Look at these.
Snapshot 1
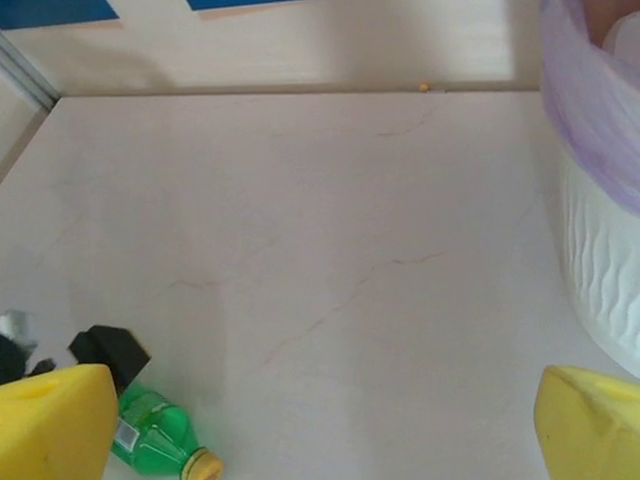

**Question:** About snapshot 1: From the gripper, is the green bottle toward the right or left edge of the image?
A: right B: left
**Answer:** B

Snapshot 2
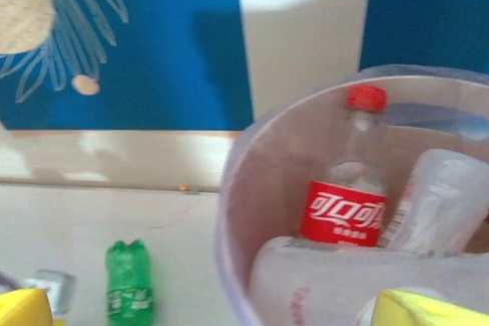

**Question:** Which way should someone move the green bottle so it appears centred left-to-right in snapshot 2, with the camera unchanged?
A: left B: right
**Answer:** B

